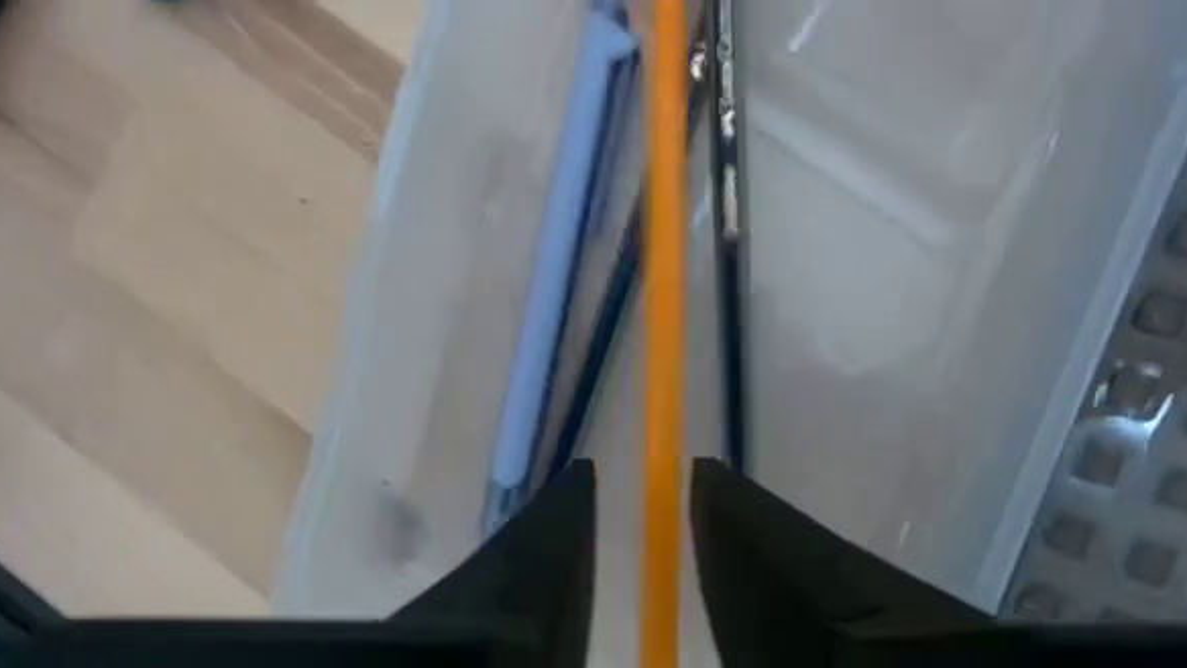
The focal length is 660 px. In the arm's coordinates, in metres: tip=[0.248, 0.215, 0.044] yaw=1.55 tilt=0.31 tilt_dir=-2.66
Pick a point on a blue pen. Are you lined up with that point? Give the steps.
Blue pen: at (607, 53)
Spot straight below the gripper: (653, 428)
Offset right in the image: about -0.012 m
Offset up in the image: about 0.086 m
Image right, in the arm's axes = (cos(yaw), sin(yaw)) = (cos(1.55), sin(1.55)) = (0.021, 1.000)
Image up, in the arm's axes = (-sin(yaw), cos(yaw)) = (-1.000, 0.021)
Move = offset right * image right + offset up * image up = -0.012 * (0.021, 1.000) + 0.086 * (-1.000, 0.021) = (-0.086, -0.010) m
Goal = tip + move = (0.248, 0.215) + (-0.086, -0.010) = (0.162, 0.205) m
Distance to move = sqrt((-0.086)^2 + (-0.010)^2) = 0.087 m
Lined up (within 0.02 m)? 0.087 >= 0.02, so no
